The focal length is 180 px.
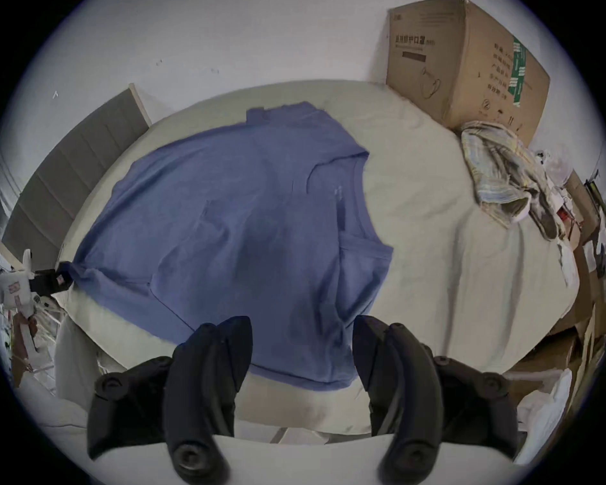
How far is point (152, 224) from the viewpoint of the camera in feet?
0.749

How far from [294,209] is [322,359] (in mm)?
159

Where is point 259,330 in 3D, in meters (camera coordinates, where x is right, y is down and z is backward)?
(-0.038, 0.077, -0.145)

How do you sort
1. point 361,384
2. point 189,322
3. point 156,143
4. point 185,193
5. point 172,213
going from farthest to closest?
point 156,143 → point 185,193 → point 172,213 → point 189,322 → point 361,384

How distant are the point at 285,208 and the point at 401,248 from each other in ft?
0.458

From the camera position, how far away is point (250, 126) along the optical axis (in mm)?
375

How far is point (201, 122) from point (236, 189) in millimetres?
475

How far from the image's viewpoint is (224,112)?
0.492 m

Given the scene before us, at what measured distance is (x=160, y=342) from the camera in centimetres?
14.3

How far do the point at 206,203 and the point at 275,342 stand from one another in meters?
0.207

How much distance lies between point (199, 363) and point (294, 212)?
0.576 feet

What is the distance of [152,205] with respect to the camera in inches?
10.22

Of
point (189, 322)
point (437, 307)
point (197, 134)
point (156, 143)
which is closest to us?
point (437, 307)

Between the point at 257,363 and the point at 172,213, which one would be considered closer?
the point at 257,363

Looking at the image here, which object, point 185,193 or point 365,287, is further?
point 185,193

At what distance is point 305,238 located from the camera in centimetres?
18.7

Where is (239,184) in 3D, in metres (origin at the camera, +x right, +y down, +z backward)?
(-0.094, -0.086, -0.253)

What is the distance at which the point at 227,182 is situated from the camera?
10.24 inches

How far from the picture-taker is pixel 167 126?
581 mm

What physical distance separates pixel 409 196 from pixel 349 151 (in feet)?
0.418

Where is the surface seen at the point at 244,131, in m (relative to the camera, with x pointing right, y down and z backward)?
(-0.136, -0.260, -0.363)

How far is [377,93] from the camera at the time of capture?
0.519 metres

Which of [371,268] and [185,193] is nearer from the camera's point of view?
[371,268]
